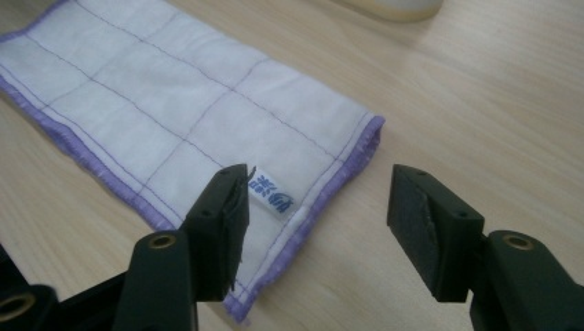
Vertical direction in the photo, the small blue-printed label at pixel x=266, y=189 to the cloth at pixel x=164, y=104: up.
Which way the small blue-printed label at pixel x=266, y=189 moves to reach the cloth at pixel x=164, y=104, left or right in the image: left.
